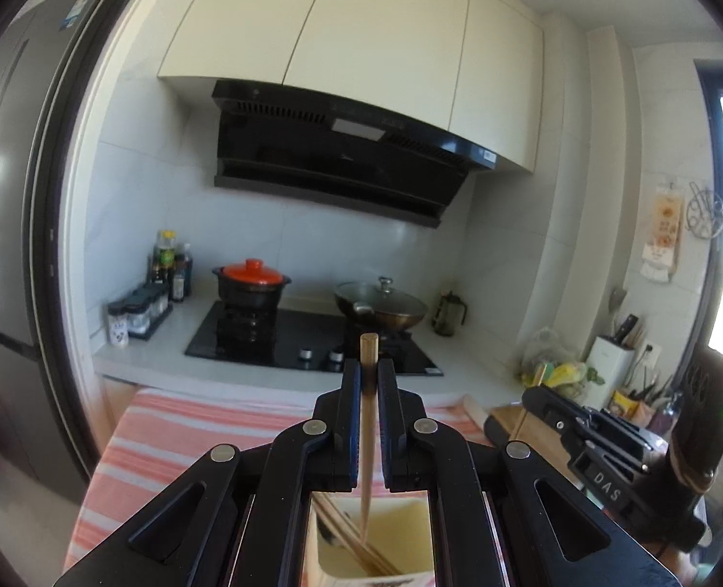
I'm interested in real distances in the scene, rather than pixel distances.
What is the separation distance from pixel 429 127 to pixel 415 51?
260mm

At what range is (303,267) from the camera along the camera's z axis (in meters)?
1.174

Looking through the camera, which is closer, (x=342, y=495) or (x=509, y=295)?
(x=342, y=495)

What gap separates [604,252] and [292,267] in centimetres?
116.8

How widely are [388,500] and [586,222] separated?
3.504ft

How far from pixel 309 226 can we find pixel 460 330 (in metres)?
0.762

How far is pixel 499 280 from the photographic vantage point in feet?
3.415

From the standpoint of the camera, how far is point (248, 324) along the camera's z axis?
850mm

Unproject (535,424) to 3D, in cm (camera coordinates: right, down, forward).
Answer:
(45.0, 34.1, 62.8)

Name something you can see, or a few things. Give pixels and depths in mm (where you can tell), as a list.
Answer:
- cream utensil box [419, 556]
- tablecloth [184, 430]: 485 mm
- grey steel fridge [10, 261]
- round pale wooden chopstick [367, 436]: 119 mm

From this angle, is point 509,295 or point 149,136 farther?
point 509,295

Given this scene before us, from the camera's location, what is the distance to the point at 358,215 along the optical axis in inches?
46.02

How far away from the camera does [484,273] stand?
113.5cm

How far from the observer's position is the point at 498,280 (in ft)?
3.433

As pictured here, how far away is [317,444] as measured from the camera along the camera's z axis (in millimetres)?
74

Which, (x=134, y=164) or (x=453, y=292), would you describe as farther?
(x=453, y=292)

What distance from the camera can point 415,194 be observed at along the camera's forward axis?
106.2cm

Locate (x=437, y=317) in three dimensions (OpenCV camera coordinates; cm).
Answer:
(33.4, 10.5, 129.0)
